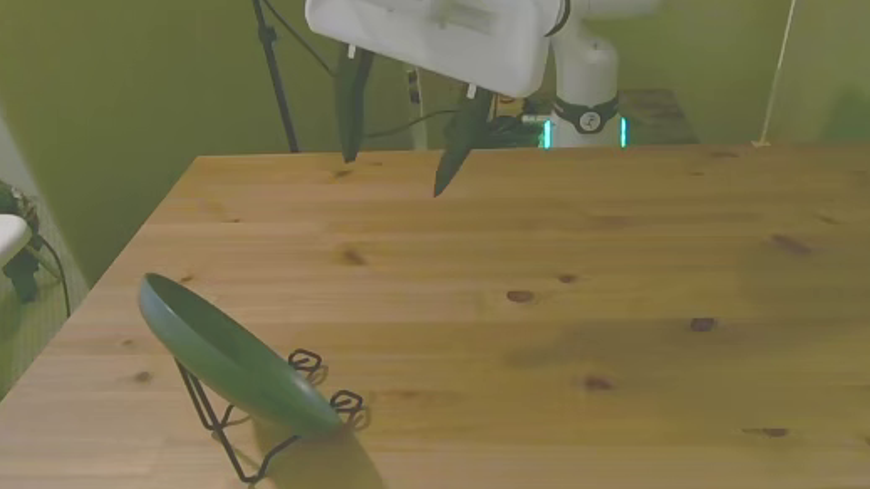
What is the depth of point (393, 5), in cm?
49.0
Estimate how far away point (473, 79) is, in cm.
48.1
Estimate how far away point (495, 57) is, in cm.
47.0
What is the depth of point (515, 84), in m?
0.47
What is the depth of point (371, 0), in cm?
49.5
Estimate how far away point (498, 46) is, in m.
0.47
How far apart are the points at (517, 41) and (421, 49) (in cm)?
7.6
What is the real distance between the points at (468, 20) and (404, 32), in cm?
5.2
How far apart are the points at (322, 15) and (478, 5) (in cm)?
13.2
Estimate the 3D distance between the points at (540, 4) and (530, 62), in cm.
4.1
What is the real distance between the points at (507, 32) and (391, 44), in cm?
9.4
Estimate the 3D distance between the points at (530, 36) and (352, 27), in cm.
14.5
